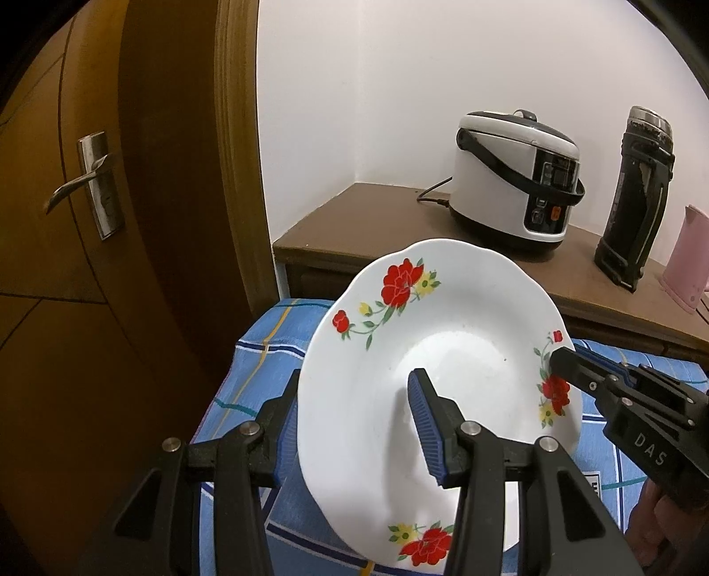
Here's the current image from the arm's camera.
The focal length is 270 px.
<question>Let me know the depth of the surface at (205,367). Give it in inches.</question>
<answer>Approximately 19.9 in.</answer>
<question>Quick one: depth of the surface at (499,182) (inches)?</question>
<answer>Roughly 11.0 in.</answer>
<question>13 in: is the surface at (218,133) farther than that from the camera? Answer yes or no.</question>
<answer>no</answer>
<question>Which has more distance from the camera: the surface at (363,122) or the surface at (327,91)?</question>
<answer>The surface at (363,122) is deeper.</answer>
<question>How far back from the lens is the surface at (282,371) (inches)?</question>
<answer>Roughly 9.7 in.</answer>
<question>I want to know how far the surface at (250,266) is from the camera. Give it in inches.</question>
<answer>That's 11.7 in.</answer>
